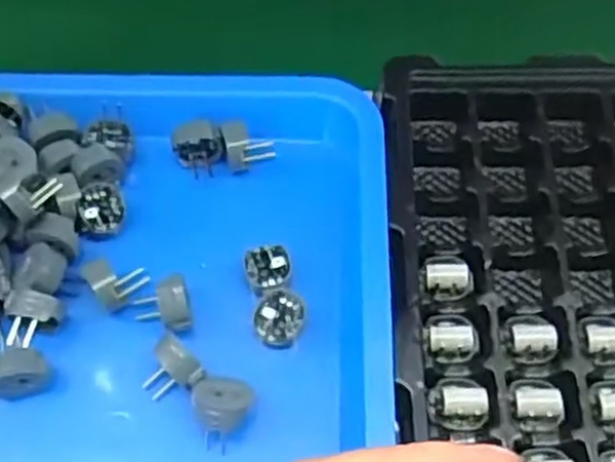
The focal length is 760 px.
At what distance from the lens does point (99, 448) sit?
39.0 centimetres

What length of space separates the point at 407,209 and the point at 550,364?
10.3 centimetres

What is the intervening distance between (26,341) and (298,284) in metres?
0.138

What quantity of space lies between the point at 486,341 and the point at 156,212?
0.191m

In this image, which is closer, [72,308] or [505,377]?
[505,377]

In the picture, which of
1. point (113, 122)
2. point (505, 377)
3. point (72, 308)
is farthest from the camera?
point (113, 122)

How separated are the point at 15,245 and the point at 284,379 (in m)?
0.159

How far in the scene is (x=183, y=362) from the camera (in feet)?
1.192

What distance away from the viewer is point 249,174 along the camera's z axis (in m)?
0.435

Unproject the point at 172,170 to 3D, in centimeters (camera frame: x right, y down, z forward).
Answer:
(-7.7, -3.4, 43.3)

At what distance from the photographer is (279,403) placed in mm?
380

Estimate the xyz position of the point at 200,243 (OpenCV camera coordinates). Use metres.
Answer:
(-0.058, 0.007, 0.414)

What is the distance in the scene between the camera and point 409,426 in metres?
0.344

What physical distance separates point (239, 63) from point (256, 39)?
3.5 centimetres

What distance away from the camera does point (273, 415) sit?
37.9cm

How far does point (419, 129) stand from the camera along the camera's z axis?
44.3 cm

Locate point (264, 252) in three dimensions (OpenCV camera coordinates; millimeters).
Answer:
(-23, 11, 404)

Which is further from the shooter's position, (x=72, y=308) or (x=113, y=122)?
(x=113, y=122)

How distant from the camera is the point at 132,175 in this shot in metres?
0.433

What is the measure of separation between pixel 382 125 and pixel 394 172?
0.101ft

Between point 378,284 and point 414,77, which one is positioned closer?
point 378,284

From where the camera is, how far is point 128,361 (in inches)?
15.40

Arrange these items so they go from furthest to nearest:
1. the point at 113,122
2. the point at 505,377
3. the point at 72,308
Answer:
the point at 113,122 > the point at 72,308 > the point at 505,377
